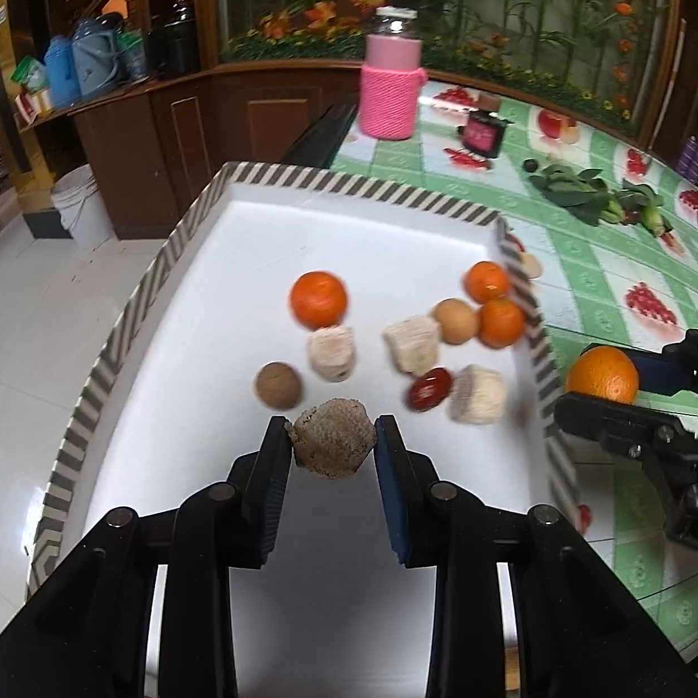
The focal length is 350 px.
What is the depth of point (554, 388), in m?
0.151
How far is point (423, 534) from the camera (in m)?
0.069
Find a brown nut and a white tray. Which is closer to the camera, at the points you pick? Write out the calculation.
Brown nut: pixel (278, 384), depth ≈ 15.6 cm
White tray: pixel (348, 191), depth ≈ 24.6 cm
Compare the depths: 15.6 < 24.6
Closer to the camera: brown nut
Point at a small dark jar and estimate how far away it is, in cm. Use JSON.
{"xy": [483, 132], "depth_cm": 36.9}
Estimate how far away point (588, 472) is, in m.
0.152
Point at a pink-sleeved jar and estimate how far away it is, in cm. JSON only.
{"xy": [390, 90], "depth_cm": 34.0}
